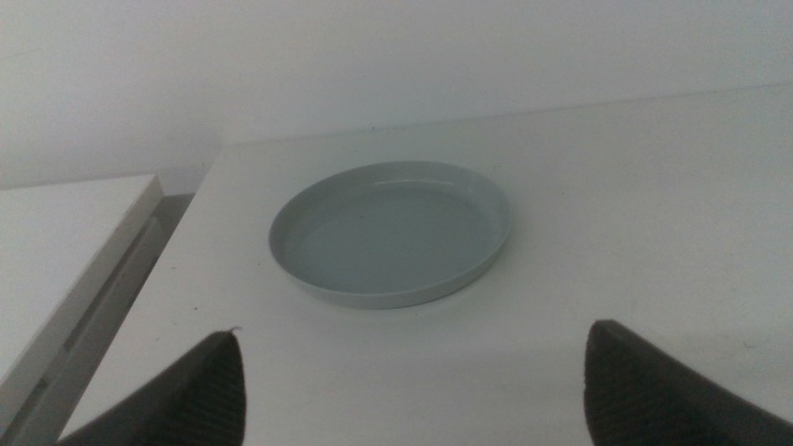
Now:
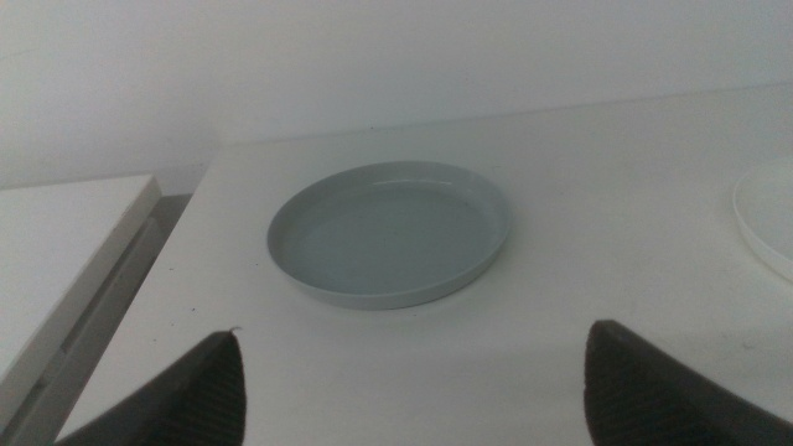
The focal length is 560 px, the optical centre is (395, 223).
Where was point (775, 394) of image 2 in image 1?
[775, 394]
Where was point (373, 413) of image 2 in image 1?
[374, 412]
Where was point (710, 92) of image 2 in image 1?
[712, 92]
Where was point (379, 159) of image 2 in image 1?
[381, 159]
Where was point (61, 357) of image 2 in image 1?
[64, 356]
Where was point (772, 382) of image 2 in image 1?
[773, 381]
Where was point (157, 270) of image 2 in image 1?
[160, 270]
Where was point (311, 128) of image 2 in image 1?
[313, 128]
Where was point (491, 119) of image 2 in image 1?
[492, 119]
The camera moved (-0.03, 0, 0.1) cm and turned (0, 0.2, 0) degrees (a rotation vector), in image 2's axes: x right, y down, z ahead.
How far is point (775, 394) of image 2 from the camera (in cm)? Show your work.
Same point in image 1: (775, 394)
Lens distortion: small
Without the rotation = (775, 394) rotated by (0, -0.2, 0) degrees = (772, 394)
Disparity in x = 772 - 775 = -3 px, too small to triangulate
Estimated depth ~ 28.0 cm
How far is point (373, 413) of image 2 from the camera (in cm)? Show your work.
Same point in image 1: (374, 412)
Lens distortion: small
Without the rotation = (374, 412) rotated by (0, -0.2, 0) degrees = (372, 412)
Disparity in x = 372 - 373 = -1 px, too small to triangulate
Estimated depth ~ 29.9 cm
